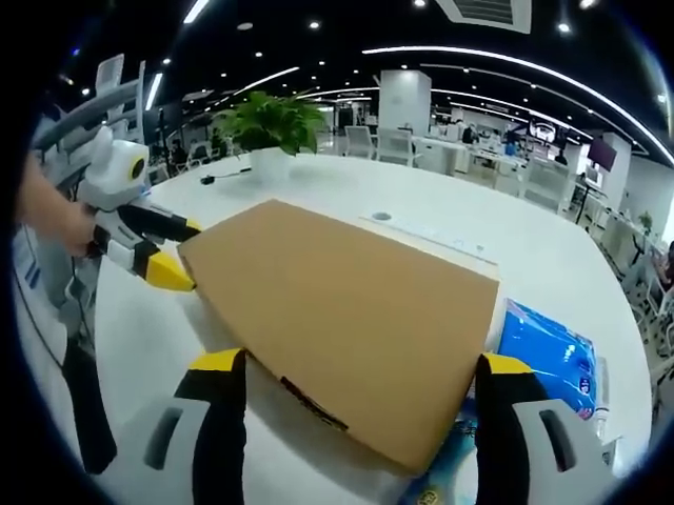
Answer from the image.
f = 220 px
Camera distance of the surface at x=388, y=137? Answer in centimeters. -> 262 cm
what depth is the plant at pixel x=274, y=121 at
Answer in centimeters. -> 54 cm
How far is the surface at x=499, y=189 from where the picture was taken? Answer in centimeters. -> 226 cm
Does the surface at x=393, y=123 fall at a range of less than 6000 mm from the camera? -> yes
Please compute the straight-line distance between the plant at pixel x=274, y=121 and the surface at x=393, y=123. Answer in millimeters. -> 5168 mm
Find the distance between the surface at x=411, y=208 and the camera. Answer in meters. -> 0.52 m
